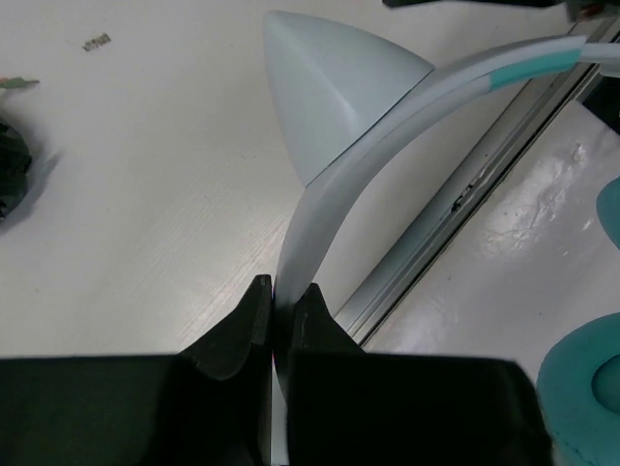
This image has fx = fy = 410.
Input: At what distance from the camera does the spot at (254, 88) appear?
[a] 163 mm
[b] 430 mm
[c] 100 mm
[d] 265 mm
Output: [b] 430 mm
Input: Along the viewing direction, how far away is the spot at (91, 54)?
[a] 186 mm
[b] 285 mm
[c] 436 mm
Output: [c] 436 mm
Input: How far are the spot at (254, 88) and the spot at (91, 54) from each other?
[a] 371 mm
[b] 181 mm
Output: [b] 181 mm
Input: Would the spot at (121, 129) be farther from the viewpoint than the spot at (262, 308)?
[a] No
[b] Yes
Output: [b] Yes
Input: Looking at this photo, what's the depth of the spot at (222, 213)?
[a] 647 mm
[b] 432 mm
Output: [b] 432 mm
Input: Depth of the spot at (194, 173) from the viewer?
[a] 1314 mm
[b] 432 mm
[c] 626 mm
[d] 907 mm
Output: [b] 432 mm
